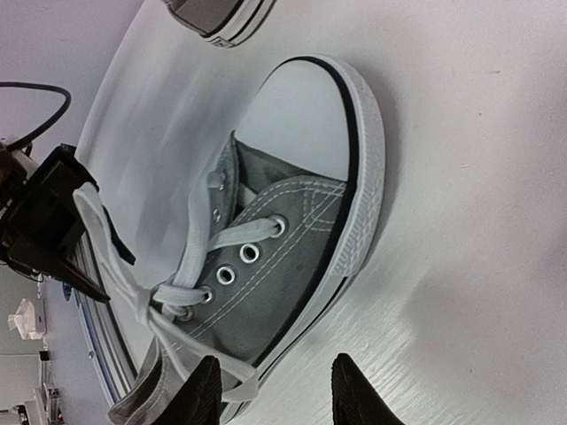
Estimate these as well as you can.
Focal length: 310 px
Euclidean the surface at (x=267, y=300)–the surface at (x=499, y=225) ... 10.6 centimeters
Euclidean distance the surface at (x=444, y=120) to the surface at (x=242, y=183) ... 10.1 centimeters
measured distance the surface at (x=300, y=329) to the surface at (x=340, y=119) ... 9.9 centimeters
sensor-to-surface at (x=242, y=183) distance ... 14.4 centimeters
